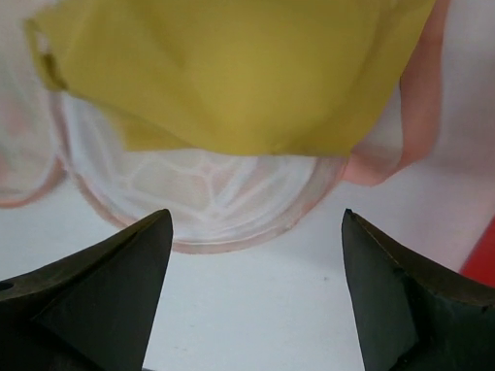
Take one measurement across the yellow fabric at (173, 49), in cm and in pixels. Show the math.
True size ≈ 17.6 cm
Endpoints: (32, 49), (412, 49)
Size in the image = 412 − 32 = 380 px
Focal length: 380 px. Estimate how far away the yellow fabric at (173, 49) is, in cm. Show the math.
Distance from the camera = focal length × true size / size in the image = 380 × 17.6 / 380 = 17.6 cm
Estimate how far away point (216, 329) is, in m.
0.304
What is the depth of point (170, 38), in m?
0.166
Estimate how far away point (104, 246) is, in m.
0.105
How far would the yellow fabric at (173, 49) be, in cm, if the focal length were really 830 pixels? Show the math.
Distance from the camera = focal length × true size / size in the image = 830 × 17.6 / 380 = 38.4 cm
